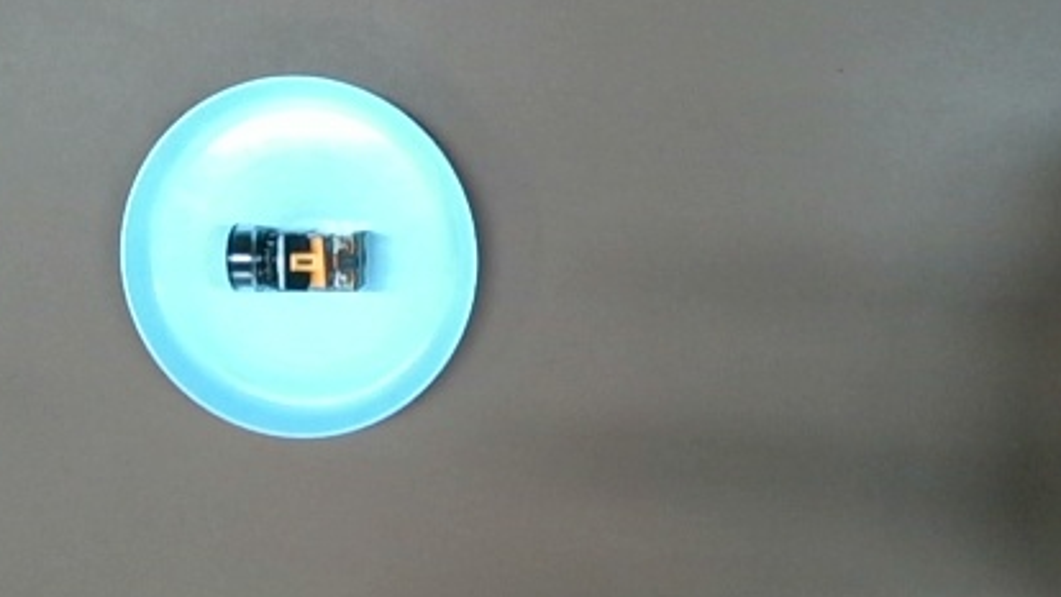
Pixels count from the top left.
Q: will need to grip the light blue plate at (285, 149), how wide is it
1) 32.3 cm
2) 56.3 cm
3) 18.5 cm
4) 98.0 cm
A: 3
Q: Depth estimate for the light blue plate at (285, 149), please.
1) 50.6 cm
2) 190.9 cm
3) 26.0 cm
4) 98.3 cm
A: 1
